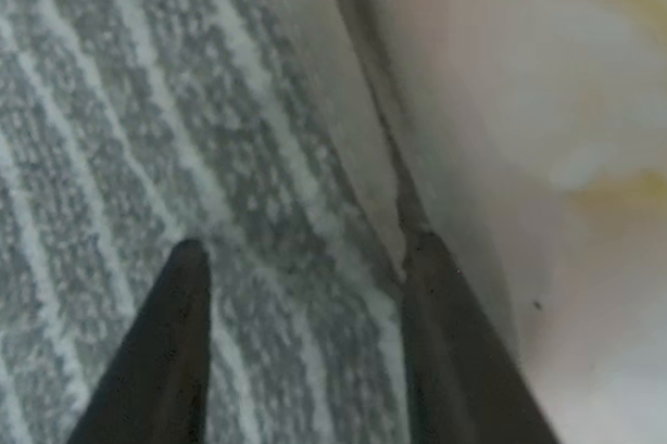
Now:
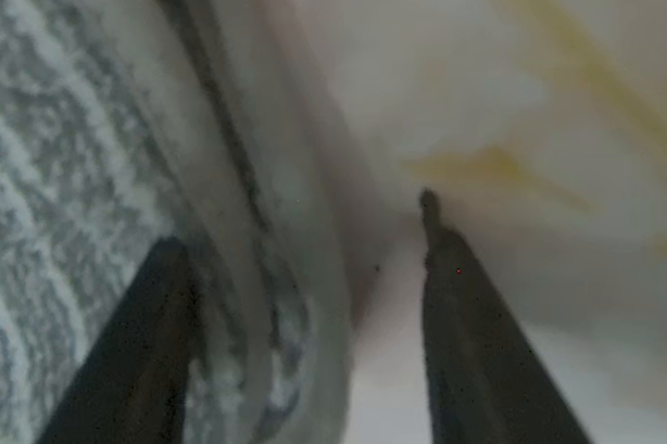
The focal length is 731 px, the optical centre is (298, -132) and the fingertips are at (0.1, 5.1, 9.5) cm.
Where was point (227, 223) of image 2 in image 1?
[408, 256]
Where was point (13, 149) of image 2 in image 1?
[207, 189]
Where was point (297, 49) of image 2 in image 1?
[455, 87]
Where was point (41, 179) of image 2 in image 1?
[232, 218]
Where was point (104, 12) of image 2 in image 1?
[310, 41]
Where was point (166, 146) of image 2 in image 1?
[352, 173]
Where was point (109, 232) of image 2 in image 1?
[291, 271]
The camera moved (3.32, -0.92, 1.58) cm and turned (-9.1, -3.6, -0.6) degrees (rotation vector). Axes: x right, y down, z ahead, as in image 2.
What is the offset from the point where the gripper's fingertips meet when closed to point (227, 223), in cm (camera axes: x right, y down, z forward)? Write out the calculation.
In image 1: (408, 256)
Lens distortion: small
Without the rotation = (408, 256) rotated by (9.1, 3.6, 0.6) degrees = (443, 122)
Disparity in x = 443 - 227 = 216 px
Pixels from centre = 443 - 298 = 145 px
Depth = (focal length · move right - pixels from centre · move ahead) / disparity = (731 · 3.32 - 145 · 1.58) / 216 = (2426.92 - 229.1) / 216 = 2197.82 / 216 = 10.2 cm
Right of the camera ≈ -1.0 cm
Down from the camera ≈ 4.6 cm
Offset = (right, down, depth) - fingertips = (-1.0, 4.6, 10.2) - (0.1, 5.1, 9.5) = (-1.1, -0.5, 0.7) cm
Would closing now pinch that exact spot? maybe
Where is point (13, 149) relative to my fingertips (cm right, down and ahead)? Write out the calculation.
In image 1: (207, 189)
Lens distortion: small
Without the rotation = (207, 189) rotated by (9.1, 3.6, 0.6) degrees = (254, 56)
Disparity in x = 254 - 13 = 241 px
Pixels from centre = 254 - 298 = -44 px
Depth = (focal length · move right - pixels from centre · move ahead) / disparity = (731 · 3.32 - (-44) · 1.58) / 241 = (2426.92 - (-69.52)) / 241 = 2496.44 / 241 = 10.4 cm
Right of the camera ≈ -4.1 cm
Down from the camera ≈ 3.7 cm
Offset = (right, down, depth) - fingertips = (-4.1, 3.7, 10.4) - (0.1, 5.1, 9.5) = (-4.2, -1.4, 0.9) cm
Would closing now pinch that exact spot? maybe
